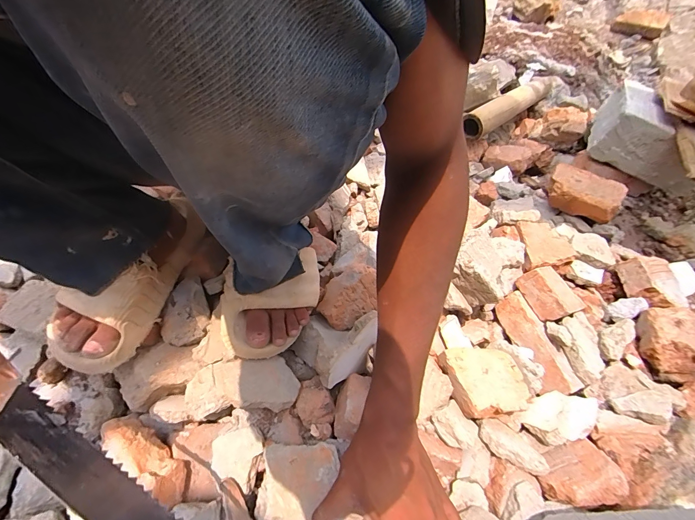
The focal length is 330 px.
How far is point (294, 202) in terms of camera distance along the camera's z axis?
196 mm

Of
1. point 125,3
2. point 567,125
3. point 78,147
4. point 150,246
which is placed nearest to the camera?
point 125,3

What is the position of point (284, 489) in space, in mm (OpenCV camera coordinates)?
(-67, 244, 347)

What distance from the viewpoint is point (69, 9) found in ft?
0.260

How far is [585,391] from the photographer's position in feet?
1.458

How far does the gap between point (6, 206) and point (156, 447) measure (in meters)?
0.295

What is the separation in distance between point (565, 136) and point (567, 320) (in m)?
0.506

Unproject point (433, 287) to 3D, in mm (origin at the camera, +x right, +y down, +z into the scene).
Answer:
(76, 25, 290)

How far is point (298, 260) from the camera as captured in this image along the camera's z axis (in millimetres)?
429

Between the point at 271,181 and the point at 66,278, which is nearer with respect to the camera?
the point at 271,181

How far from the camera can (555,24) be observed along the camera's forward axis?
115.6cm

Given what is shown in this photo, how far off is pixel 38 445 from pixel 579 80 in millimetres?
1284

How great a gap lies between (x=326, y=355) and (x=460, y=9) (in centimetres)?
36.4

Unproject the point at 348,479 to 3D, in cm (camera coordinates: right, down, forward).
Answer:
(0.1, 19.6, 29.3)

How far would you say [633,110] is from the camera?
1.891 feet

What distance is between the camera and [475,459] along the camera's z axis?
15.24 inches

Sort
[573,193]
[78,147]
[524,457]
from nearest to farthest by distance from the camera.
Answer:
[78,147]
[524,457]
[573,193]

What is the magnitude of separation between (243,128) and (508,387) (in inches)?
16.47

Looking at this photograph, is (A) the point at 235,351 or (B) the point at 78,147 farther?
(A) the point at 235,351

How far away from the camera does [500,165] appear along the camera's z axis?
69.2cm

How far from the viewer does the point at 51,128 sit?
0.986 ft

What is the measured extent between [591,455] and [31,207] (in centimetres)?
65.6
